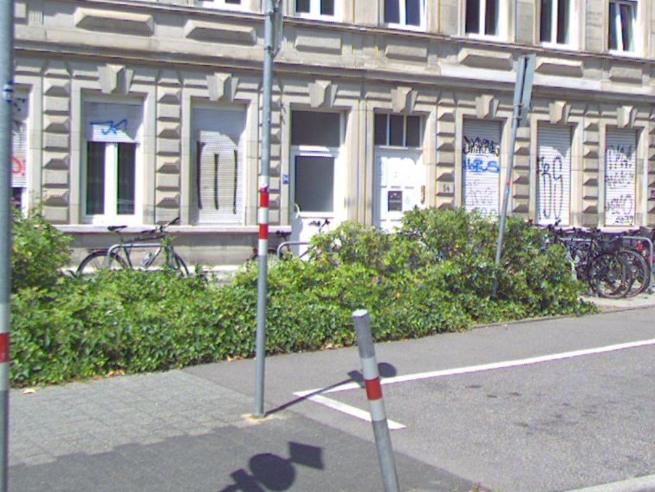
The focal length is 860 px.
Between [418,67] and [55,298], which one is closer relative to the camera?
[55,298]

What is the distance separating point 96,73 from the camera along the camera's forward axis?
14553 millimetres

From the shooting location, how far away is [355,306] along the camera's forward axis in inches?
373

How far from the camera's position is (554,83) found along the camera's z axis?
700 inches

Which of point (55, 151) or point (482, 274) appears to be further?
point (55, 151)

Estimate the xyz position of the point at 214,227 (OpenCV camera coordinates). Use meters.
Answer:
(-1.98, -0.32, 15.38)

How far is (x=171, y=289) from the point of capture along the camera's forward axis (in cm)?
980

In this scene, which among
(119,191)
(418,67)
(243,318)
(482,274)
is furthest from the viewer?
(418,67)

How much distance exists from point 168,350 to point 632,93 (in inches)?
573

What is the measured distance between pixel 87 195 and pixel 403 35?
21.7 ft

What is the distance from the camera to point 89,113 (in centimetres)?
1477

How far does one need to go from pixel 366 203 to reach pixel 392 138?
4.75 feet

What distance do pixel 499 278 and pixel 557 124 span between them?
27.6ft

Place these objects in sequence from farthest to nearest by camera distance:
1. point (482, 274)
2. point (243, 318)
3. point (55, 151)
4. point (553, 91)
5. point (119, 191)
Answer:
point (553, 91), point (119, 191), point (55, 151), point (482, 274), point (243, 318)

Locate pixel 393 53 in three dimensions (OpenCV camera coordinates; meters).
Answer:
(1.30, -3.61, 16.58)

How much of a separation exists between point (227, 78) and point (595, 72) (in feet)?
27.2

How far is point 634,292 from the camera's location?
12805 mm

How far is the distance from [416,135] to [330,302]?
8.25m

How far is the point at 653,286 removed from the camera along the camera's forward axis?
44.1ft

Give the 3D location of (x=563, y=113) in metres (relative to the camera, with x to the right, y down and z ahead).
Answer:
(5.06, -2.73, 18.04)

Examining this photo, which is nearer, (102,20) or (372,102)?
(102,20)

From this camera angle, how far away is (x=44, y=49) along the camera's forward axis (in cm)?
1424

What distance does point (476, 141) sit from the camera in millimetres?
17559
